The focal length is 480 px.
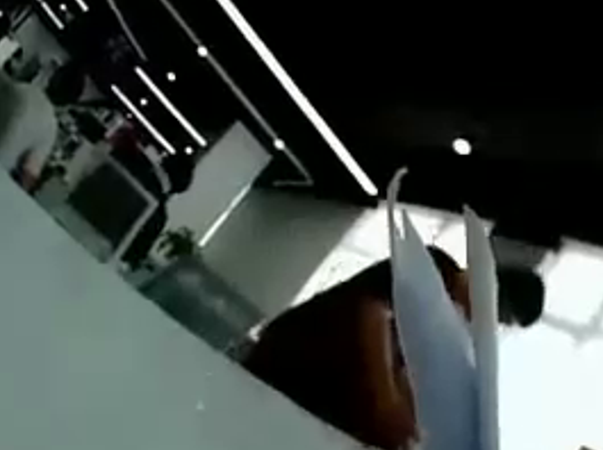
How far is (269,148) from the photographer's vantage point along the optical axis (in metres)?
6.27

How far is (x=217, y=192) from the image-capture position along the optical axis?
597.0 centimetres

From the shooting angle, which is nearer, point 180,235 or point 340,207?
point 180,235

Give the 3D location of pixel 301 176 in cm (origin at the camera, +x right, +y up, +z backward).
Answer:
(-2.3, 69.2, -690.9)

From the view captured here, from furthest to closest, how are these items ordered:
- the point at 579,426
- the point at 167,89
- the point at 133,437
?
the point at 167,89 → the point at 579,426 → the point at 133,437

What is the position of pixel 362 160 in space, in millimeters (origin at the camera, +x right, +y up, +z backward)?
(645, 709, -5270)

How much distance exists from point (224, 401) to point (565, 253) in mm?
3301

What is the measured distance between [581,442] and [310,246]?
3853 mm

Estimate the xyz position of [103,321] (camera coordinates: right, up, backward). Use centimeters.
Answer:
(-24.1, -9.4, -52.8)

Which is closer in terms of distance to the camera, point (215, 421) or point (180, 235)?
point (215, 421)

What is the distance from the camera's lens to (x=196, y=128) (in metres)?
6.70

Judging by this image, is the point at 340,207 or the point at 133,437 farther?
the point at 340,207

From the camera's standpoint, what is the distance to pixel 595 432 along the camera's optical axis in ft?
6.78

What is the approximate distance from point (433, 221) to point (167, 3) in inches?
150.67

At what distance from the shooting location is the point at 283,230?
20.811 ft

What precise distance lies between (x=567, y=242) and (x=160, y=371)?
11.518 ft

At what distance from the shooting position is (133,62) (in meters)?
2.81

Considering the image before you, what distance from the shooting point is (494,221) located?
12.974ft

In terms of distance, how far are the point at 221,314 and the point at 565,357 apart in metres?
2.31

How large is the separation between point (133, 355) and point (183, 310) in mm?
810

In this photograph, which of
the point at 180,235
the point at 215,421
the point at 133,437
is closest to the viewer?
the point at 133,437

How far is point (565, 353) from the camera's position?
2.58 meters

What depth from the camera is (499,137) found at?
3478mm
